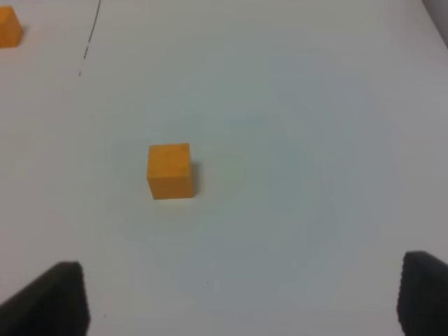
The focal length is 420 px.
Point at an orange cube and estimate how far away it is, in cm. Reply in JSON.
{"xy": [169, 171], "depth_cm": 37.7}
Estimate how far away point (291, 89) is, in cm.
49.9
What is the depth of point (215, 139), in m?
0.455
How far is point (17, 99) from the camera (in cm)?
50.5
